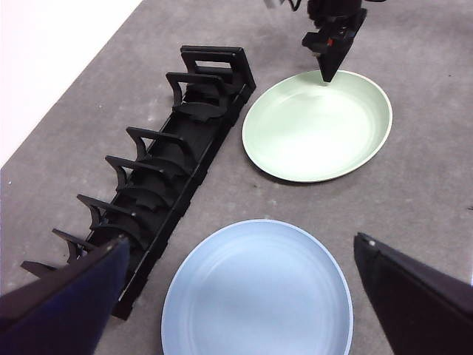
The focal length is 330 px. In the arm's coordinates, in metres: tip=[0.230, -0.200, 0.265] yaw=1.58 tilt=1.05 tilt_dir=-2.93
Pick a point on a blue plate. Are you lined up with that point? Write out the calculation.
Blue plate: pixel (259, 288)
Where the gripper would land if lowered straight down: below the picture
Error right in the picture ≈ -0.064 m
Error up in the picture ≈ 0.072 m
Picture right, in the arm's axes = (cos(yaw), sin(yaw)) = (cos(1.58), sin(1.58)) = (-0.009, 1.000)
Picture up, in the arm's axes = (-sin(yaw), cos(yaw)) = (-1.000, -0.009)
Move = error right · picture right + error up · picture up = -0.064 · (-0.009, 1.000) + 0.072 · (-1.000, -0.009) = (-0.071, -0.065) m
Goal = tip + move = (0.230, -0.200) + (-0.071, -0.065) = (0.159, -0.265) m
Distance to move = √((-0.071)² + (-0.065)²) = 0.096 m
Lined up (within 0.02 m)? 0.096 ≥ 0.02, so no
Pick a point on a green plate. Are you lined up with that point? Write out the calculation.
Green plate: pixel (318, 126)
Where the gripper would land if lowered straight down: below the picture
Error right in the picture ≈ 0.033 m
Error up in the picture ≈ 0.289 m
Picture right, in the arm's axes = (cos(yaw), sin(yaw)) = (cos(1.58), sin(1.58)) = (-0.009, 1.000)
Picture up, in the arm's axes = (-sin(yaw), cos(yaw)) = (-1.000, -0.009)
Move = error right · picture right + error up · picture up = 0.033 · (-0.009, 1.000) + 0.289 · (-1.000, -0.009) = (-0.289, 0.030) m
Goal = tip + move = (0.230, -0.200) + (-0.289, 0.030) = (-0.059, -0.170) m
Distance to move = √((-0.289)² + 0.030²) = 0.291 m
Lined up (within 0.02 m)? 0.291 ≥ 0.02, so no
